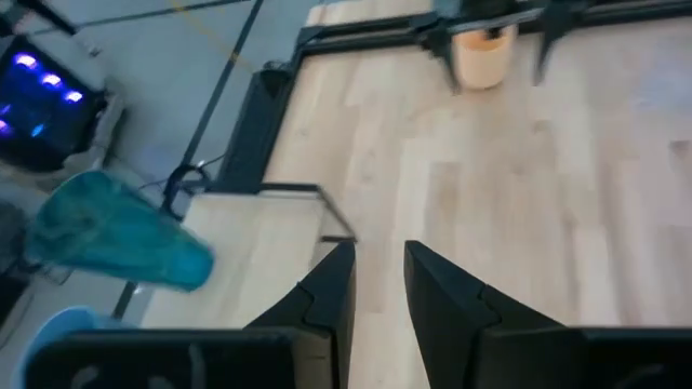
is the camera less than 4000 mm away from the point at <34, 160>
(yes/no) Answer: Yes.
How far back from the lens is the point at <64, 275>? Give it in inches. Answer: Approx. 73.2 in.
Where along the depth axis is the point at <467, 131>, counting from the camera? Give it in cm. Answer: Approx. 58.6 cm.
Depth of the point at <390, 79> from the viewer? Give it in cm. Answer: Approx. 69.2 cm.
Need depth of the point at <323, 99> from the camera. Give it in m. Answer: Approx. 0.714 m.
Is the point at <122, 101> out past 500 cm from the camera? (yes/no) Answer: No.
